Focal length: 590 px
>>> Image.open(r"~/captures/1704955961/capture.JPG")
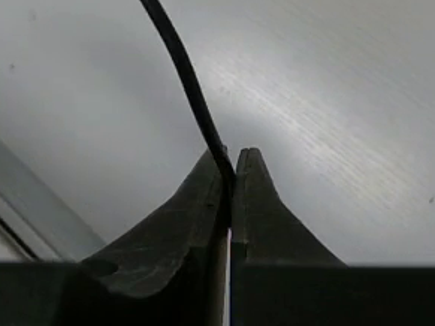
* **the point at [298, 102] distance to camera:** 349 mm.
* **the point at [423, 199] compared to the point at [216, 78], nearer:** The point at [423, 199].
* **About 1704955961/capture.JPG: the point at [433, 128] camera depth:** 319 mm.
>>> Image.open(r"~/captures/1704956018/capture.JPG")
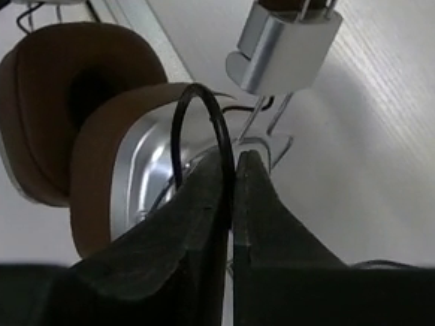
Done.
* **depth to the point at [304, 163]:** 382 mm.
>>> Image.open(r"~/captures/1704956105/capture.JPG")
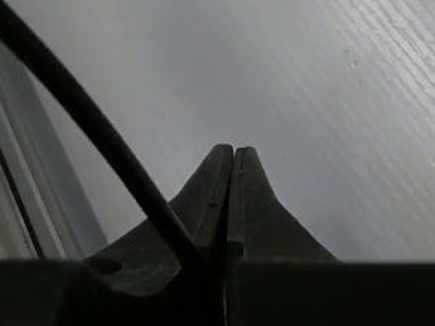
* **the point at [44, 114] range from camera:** 271 mm.
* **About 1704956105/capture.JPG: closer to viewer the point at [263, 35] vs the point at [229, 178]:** The point at [229, 178].
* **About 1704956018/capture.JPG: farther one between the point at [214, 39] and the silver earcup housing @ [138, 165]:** The point at [214, 39].
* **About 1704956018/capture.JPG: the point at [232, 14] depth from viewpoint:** 405 mm.
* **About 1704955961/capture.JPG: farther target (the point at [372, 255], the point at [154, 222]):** The point at [372, 255].
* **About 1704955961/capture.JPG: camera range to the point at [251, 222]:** 96 mm.
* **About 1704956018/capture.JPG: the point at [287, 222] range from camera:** 97 mm.
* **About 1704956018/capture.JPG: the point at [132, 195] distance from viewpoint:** 184 mm.
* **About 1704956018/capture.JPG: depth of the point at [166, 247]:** 86 mm.
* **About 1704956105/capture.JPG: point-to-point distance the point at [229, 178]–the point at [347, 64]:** 99 mm.
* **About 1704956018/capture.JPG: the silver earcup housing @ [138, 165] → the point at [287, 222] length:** 95 mm.
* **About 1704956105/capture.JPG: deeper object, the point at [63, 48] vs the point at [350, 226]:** The point at [63, 48].
